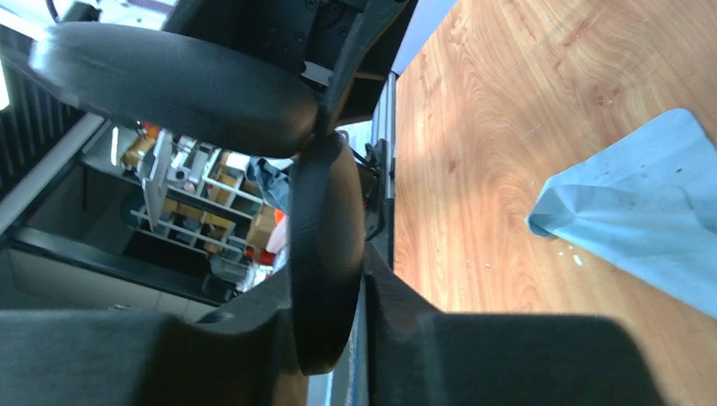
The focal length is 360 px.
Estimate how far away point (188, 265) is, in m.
3.526
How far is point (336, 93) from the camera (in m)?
0.137
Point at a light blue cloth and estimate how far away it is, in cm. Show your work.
Position in the image: (628, 205)
Endpoints: (621, 268), (693, 116)
Size in pixels = sqrt((693 - 621)^2 + (268 - 116)^2) = 168 px
True size: about 9.6 cm
Depth = focal length * true size / size in pixels = 360 * 9.6 / 168 = 20.6 cm
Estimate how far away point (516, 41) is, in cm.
39.8
